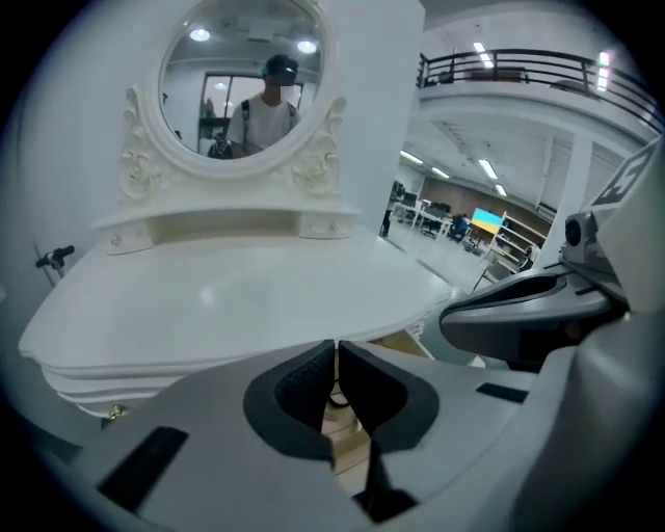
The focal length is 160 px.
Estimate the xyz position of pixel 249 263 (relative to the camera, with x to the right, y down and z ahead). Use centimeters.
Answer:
(-16.5, 0.1, 28.5)

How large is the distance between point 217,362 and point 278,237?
33.0 centimetres

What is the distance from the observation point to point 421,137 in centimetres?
277.4

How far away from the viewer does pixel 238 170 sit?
0.34m

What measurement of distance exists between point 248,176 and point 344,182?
0.32 m

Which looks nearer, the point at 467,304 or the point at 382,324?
the point at 467,304

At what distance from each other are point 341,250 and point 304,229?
0.11m

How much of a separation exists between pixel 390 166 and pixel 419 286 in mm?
546

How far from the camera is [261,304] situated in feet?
0.68

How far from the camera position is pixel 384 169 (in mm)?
591

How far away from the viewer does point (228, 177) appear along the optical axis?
0.34m

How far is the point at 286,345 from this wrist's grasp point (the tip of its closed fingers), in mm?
94

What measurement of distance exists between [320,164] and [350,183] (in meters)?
0.16

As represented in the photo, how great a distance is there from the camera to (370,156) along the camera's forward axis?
52.4 cm

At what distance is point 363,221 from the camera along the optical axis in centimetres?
67.6

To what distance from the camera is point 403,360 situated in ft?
0.23

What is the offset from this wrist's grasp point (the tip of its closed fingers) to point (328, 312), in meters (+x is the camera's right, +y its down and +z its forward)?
(-0.016, 0.018, 0.109)

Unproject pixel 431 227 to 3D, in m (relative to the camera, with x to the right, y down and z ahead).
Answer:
(2.779, -1.032, 4.010)

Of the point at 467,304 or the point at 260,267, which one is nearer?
the point at 467,304

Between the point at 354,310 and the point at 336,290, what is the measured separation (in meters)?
0.05

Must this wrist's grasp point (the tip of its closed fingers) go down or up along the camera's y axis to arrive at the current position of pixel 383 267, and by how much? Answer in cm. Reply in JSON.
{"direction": "up", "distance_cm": 4.3}

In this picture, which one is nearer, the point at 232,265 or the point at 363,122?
the point at 232,265

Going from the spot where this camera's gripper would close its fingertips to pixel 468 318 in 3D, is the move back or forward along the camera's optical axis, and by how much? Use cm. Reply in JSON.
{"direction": "back", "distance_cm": 3.3}

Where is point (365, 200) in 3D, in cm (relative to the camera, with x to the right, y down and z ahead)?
(12.8, -26.3, 62.0)

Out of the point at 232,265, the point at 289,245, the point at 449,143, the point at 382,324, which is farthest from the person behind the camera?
the point at 449,143

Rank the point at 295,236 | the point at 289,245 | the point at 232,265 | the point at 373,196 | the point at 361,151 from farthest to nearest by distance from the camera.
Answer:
the point at 373,196 > the point at 361,151 > the point at 295,236 > the point at 289,245 > the point at 232,265

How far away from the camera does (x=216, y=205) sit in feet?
0.94
